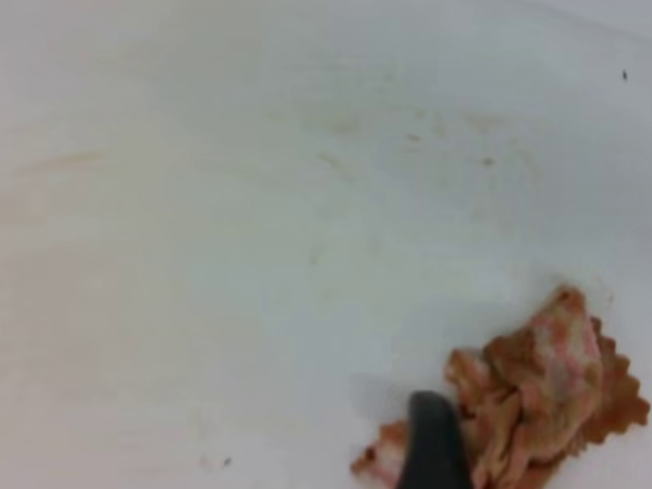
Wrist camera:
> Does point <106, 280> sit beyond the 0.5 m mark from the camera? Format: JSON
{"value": false}
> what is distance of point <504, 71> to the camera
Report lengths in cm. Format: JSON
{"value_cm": 39.6}
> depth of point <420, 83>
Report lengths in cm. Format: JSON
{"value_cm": 39.3}
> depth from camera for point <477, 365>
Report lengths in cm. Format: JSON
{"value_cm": 31.0}
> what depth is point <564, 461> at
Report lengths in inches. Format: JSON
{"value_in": 12.1}
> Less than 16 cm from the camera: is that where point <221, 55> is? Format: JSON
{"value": false}
